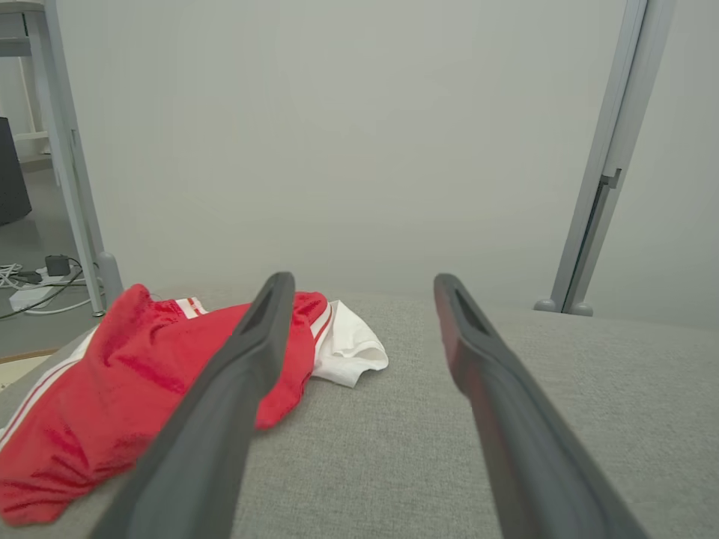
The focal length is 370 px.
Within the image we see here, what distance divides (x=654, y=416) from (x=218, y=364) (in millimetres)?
334

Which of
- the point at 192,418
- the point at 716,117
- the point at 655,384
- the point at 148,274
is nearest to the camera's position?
the point at 192,418

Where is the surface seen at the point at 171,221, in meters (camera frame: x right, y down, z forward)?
(-0.402, -0.103, 0.795)

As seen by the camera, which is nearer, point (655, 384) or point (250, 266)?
point (655, 384)

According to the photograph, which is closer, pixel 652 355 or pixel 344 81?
pixel 652 355

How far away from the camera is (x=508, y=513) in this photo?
5.8 cm

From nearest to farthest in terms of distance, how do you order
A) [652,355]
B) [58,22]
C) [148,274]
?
1. [652,355]
2. [58,22]
3. [148,274]

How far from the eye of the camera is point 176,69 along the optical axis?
656mm

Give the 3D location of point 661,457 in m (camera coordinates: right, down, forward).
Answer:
(0.206, 0.129, 0.236)

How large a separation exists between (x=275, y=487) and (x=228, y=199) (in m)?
0.630

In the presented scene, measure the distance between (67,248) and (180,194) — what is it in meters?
1.195

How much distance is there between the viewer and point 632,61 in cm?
53.3

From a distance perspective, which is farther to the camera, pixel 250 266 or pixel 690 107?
pixel 250 266

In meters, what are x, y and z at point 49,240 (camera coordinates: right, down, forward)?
(-1.380, -0.128, 1.637)

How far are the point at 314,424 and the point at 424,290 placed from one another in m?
0.511

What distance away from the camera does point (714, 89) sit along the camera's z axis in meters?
0.515

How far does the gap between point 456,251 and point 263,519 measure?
58.0cm

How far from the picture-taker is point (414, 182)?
66.4cm

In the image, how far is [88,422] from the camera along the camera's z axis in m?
0.206

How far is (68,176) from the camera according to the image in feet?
2.747

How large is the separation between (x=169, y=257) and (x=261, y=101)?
413 mm

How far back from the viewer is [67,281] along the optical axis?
122.0 cm

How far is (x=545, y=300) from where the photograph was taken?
70.9 cm
